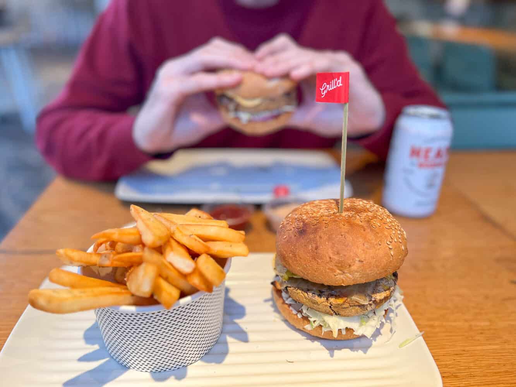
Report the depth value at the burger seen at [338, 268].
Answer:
From where the picture was taken, the burger seen at [338, 268] is about 443 millimeters away.
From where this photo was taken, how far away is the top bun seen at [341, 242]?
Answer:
Looking through the camera, the top bun seen at [341, 242] is about 447 millimeters away.
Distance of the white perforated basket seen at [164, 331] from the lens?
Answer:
Relative to the camera, the white perforated basket seen at [164, 331] sits at a depth of 418 millimeters.
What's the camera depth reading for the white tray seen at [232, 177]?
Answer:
The z-distance from the camera to the white tray seen at [232, 177] is 751 millimeters.
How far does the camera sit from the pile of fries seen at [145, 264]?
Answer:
From the lens, the pile of fries seen at [145, 264] is about 387 millimeters away.
